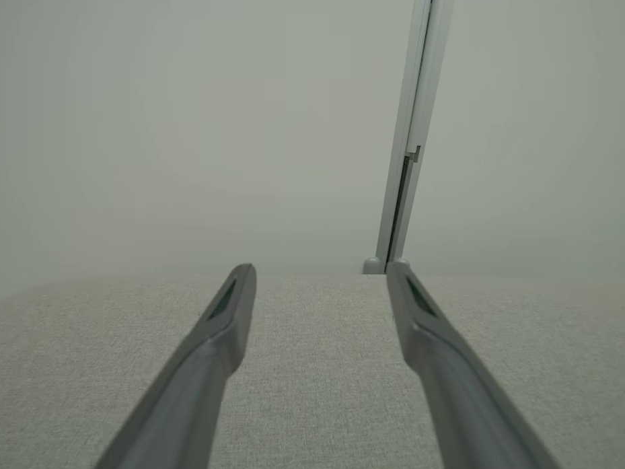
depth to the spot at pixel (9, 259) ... 72 centimetres
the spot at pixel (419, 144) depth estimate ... 69 centimetres
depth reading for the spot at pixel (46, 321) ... 33 centimetres
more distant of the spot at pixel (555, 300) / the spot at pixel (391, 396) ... the spot at pixel (555, 300)
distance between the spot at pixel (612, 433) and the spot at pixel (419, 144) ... 58 centimetres
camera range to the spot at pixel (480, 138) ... 69 centimetres
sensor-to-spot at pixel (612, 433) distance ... 22 centimetres
